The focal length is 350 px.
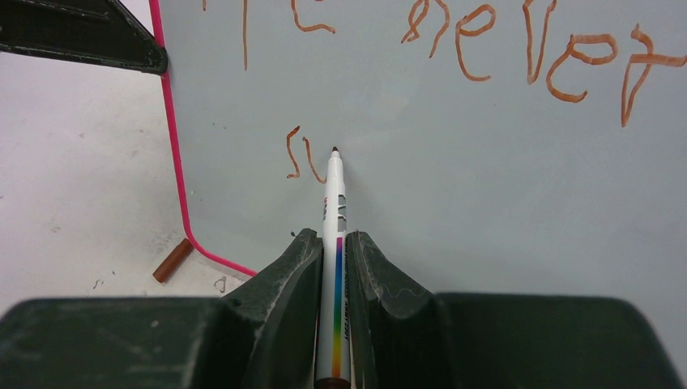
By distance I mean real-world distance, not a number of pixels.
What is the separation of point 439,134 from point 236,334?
15.5 centimetres

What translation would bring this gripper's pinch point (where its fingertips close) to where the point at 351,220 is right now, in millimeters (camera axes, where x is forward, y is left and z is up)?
(69, -9, 2)

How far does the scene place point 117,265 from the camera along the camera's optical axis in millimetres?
317

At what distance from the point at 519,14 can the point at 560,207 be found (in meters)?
0.09

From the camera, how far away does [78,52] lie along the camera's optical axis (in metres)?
0.18

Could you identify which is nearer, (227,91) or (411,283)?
(411,283)

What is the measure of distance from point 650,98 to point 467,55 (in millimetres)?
72

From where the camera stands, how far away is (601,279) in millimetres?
177

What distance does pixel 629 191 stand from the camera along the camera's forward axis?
0.15m

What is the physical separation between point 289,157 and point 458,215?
103mm

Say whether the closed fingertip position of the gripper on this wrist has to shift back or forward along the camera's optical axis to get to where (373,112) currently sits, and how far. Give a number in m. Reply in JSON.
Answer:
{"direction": "forward", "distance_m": 0.032}

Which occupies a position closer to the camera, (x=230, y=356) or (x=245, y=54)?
(x=230, y=356)

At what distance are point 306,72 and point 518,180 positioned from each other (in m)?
0.12

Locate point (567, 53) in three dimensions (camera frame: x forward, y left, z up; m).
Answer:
(0.140, -0.091, 0.057)

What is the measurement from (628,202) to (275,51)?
0.18 metres

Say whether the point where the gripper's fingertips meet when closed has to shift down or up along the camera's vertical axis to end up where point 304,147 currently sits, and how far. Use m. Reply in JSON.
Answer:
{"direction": "up", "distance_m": 0.046}

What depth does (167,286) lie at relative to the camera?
0.996ft

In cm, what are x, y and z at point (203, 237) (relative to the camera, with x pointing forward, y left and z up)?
(28.3, 11.1, -3.5)

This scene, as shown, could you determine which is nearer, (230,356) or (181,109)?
(230,356)

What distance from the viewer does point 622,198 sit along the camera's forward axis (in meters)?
0.16

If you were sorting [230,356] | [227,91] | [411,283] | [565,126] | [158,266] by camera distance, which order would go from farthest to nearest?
[158,266] → [227,91] → [565,126] → [411,283] → [230,356]

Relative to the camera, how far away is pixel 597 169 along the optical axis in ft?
0.51

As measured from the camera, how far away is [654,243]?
160mm

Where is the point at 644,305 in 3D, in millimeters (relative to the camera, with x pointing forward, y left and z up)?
(175, -153, -56)

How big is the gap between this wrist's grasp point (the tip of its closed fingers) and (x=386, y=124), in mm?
68

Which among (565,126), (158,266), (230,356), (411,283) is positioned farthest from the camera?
(158,266)

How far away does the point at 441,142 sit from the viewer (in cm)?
17.5
